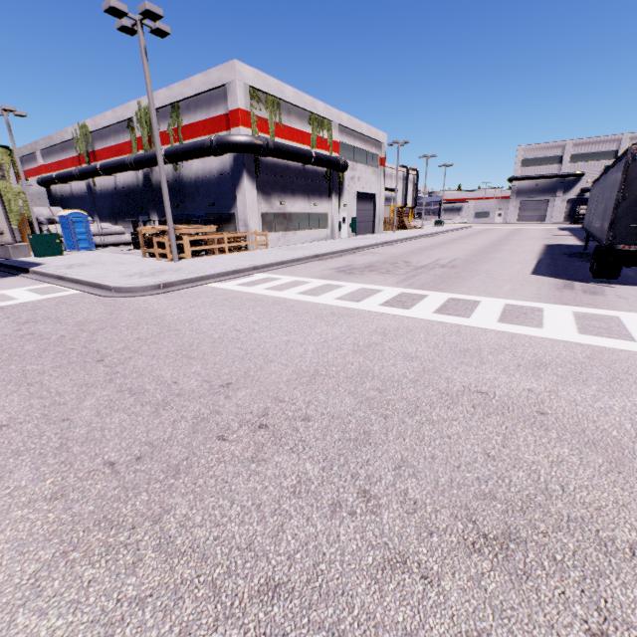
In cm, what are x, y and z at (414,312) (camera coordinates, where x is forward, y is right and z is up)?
(786, 237, 16)

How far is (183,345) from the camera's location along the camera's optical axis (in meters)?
6.05

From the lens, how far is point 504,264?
1488 centimetres

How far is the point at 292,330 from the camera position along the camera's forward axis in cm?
673

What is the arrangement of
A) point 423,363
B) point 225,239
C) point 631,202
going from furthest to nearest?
point 225,239 → point 631,202 → point 423,363

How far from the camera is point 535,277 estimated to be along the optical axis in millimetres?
11766

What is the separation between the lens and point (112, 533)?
2443mm

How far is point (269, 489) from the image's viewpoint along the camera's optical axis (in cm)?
282

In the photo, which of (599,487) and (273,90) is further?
(273,90)

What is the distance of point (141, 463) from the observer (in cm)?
315

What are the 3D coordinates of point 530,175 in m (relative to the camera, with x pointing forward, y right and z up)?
(64.44, 42.79, 28.90)

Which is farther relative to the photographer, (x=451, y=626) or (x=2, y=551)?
(x=2, y=551)

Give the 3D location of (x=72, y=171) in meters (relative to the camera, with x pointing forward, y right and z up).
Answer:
(31.03, -24.00, 14.30)

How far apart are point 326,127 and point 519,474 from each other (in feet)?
99.5

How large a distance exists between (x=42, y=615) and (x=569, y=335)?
791cm

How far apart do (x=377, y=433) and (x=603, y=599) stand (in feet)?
6.42

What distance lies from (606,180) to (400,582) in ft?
56.4

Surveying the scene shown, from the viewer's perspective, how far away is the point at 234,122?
20031mm

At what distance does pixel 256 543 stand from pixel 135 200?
3327cm

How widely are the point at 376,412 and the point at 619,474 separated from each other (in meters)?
2.27

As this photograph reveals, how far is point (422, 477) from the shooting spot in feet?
9.55

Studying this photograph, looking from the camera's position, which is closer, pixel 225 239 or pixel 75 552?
pixel 75 552

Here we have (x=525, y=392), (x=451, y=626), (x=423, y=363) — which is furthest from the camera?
(x=423, y=363)
